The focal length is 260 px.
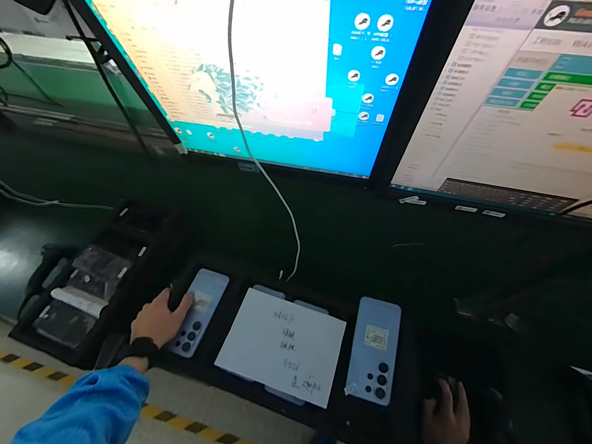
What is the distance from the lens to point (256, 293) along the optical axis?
0.524 m

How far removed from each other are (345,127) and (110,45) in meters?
0.307

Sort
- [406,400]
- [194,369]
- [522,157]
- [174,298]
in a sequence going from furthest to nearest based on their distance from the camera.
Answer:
[406,400], [174,298], [194,369], [522,157]

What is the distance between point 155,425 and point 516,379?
135.8cm

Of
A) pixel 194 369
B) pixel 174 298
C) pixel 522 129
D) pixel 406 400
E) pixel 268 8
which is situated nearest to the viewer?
pixel 268 8

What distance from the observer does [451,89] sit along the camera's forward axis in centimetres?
26.4

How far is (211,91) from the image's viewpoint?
0.344 metres

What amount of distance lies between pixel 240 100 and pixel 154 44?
11.0 cm

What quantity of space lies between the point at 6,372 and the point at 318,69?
80.98 inches

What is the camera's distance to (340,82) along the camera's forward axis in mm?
287

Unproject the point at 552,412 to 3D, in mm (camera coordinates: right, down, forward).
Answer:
(574, 427, 571)

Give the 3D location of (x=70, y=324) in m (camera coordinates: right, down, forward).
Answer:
(-0.596, 0.271, 0.674)

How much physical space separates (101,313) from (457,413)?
0.884 meters

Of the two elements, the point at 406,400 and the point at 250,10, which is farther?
the point at 406,400

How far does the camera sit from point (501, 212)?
0.403 m

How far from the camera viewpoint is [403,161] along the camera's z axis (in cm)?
36.6

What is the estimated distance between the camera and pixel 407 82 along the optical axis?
0.272m

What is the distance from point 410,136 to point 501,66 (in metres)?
0.107

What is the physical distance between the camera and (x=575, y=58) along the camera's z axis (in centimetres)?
21.7

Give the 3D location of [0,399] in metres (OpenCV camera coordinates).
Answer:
(-1.440, 0.867, 1.244)

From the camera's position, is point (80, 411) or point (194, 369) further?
point (194, 369)

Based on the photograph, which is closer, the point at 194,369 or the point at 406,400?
the point at 194,369

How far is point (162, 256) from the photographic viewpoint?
83.8 cm
